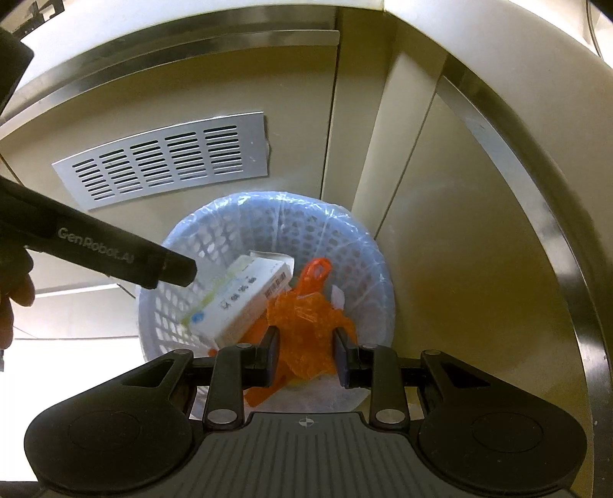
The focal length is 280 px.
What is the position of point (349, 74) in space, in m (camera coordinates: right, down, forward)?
(0.037, -0.156, 0.195)

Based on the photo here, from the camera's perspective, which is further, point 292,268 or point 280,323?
point 292,268

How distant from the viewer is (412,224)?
213 millimetres

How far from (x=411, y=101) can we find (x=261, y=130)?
0.131 metres

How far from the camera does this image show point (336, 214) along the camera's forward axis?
29.3 centimetres

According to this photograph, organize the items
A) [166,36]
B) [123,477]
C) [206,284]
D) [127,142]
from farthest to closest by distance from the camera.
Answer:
[206,284] → [127,142] → [166,36] → [123,477]

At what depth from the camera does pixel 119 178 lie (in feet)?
0.796

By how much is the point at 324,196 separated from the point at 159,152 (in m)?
0.192

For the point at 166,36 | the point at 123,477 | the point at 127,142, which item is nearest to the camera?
the point at 123,477

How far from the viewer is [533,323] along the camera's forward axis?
9.7cm

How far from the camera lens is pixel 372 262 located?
0.275 m

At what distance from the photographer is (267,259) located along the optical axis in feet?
1.104

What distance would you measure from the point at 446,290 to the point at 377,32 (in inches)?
7.82

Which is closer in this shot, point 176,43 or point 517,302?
point 517,302

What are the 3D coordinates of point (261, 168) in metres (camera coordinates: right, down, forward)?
(-0.044, -0.098, 0.276)

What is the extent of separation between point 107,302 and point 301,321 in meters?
0.536

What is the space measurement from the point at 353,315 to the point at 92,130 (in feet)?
1.080

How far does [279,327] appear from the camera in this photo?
140 millimetres

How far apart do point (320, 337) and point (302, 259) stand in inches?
8.97

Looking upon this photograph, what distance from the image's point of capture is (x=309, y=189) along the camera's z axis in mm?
319

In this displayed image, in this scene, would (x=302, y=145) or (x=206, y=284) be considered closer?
(x=302, y=145)

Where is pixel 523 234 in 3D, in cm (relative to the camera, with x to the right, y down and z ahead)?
(9.8, -1.4, 10.0)

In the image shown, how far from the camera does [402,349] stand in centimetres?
25.5
